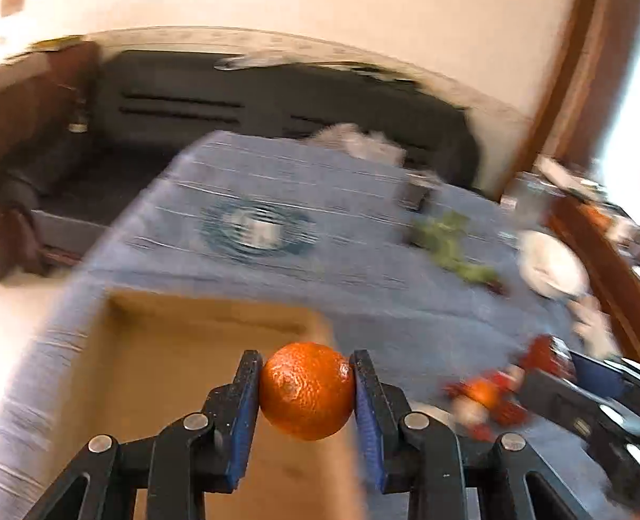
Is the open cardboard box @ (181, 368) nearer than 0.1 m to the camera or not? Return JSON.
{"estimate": false}
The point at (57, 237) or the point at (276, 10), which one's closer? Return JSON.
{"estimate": "point at (57, 237)"}
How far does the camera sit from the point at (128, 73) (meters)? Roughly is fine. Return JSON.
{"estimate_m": 1.12}
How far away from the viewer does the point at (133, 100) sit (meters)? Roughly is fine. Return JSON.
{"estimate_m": 1.16}
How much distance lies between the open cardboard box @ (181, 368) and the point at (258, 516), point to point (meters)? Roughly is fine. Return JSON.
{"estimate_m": 0.14}
